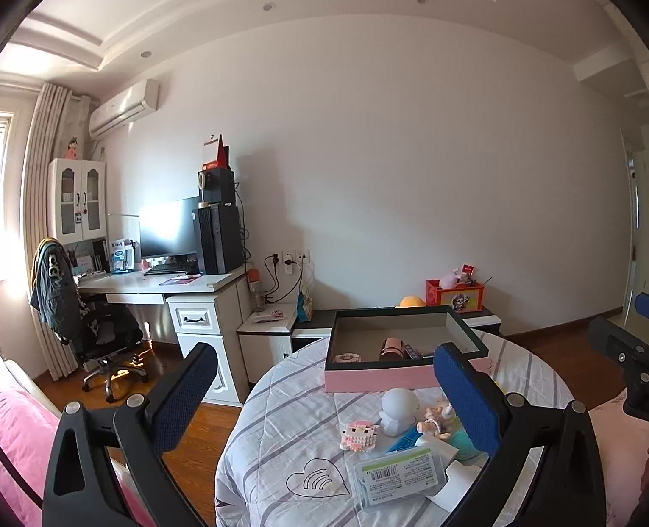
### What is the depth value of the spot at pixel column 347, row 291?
1610 millimetres.

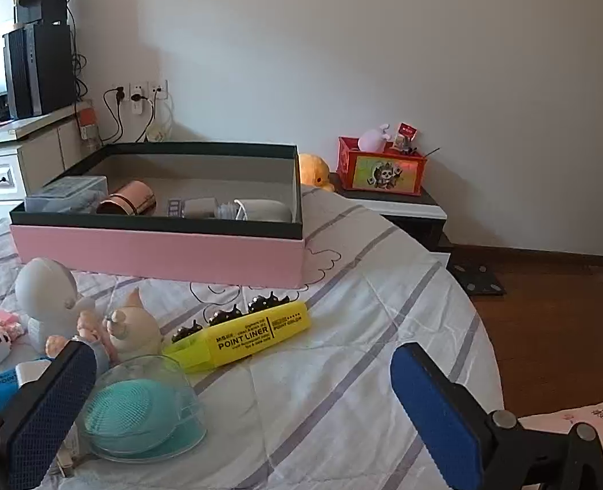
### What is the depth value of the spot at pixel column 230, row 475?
147 millimetres.

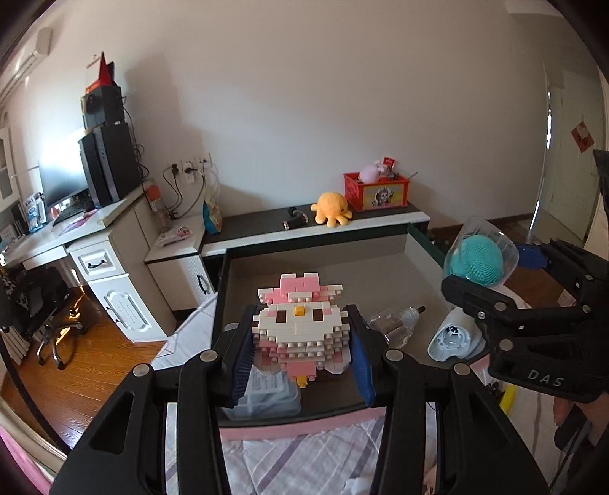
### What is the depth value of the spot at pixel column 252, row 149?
1134 millimetres.

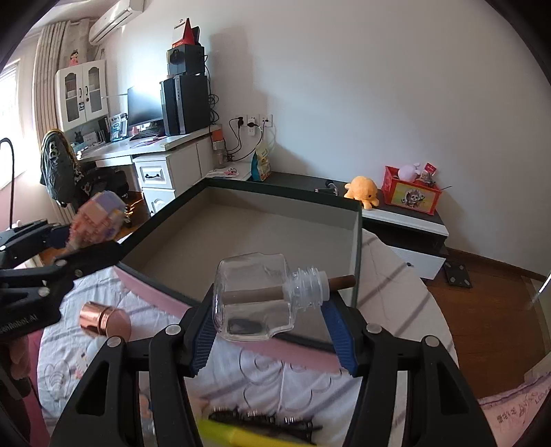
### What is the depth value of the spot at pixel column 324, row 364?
149 millimetres.

